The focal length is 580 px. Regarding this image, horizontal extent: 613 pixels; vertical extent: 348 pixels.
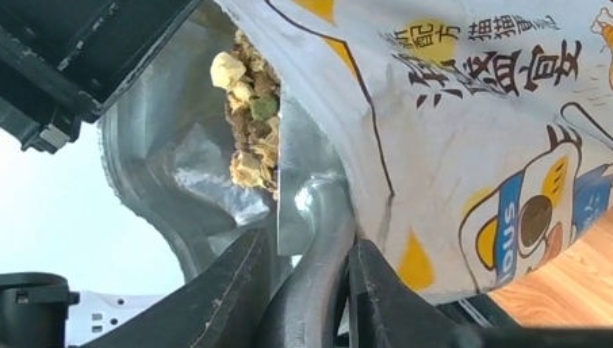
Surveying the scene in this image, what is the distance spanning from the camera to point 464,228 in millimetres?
191

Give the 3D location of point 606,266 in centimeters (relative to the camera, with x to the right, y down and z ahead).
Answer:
(20.3, 6.2, 38.1)

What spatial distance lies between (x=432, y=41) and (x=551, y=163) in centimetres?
6.8

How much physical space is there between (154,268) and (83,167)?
0.186m

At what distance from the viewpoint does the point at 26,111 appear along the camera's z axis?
218mm

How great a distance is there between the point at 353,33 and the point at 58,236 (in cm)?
72.8

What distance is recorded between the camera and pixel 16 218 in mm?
772

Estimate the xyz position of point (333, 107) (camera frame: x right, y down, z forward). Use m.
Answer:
(0.008, -0.018, 0.159)

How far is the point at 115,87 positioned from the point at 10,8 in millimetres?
46

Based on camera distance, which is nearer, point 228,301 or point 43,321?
point 228,301

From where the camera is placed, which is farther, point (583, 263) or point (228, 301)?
point (583, 263)

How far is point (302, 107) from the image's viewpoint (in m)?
0.159

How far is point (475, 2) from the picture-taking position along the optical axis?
0.199m

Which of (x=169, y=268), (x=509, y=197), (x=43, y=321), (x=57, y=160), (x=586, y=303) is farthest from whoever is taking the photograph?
(x=169, y=268)

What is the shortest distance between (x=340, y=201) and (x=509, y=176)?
0.258 feet

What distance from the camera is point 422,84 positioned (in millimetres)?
176

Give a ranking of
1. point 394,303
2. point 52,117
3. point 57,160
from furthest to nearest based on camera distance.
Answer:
point 57,160
point 52,117
point 394,303

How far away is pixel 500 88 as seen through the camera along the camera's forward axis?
0.200 metres

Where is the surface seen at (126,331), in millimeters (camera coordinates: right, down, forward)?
(-26, 23, 86)

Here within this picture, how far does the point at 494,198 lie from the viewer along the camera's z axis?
7.78 inches

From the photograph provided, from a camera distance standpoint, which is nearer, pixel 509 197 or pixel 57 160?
pixel 509 197

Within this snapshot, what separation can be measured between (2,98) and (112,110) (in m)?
0.044

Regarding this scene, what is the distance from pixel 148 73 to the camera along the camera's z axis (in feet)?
0.810
